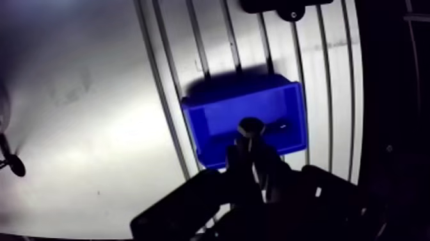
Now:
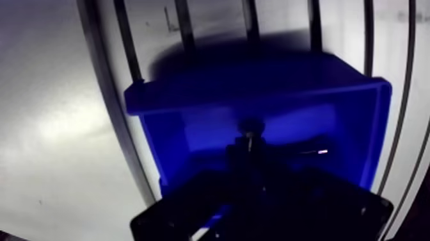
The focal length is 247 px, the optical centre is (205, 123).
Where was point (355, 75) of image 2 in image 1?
[286, 82]
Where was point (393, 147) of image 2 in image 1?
[331, 122]
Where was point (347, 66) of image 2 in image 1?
[284, 79]
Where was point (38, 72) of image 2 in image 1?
[116, 96]
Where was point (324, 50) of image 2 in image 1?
[275, 73]
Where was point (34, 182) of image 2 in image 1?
[96, 176]
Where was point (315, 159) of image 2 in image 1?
[280, 131]
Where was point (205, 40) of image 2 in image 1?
[215, 75]
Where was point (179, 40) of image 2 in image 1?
[202, 76]
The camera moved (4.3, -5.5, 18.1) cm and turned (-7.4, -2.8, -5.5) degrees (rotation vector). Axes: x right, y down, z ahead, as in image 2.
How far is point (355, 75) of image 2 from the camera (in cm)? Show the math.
Match in image 1: (286, 82)
Lens distortion: too large to triangulate
Estimated depth ~ 12.4 cm
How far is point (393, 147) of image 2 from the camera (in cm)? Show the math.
Match in image 1: (331, 122)
Lens distortion: too large to triangulate
Estimated depth ~ 21.2 cm
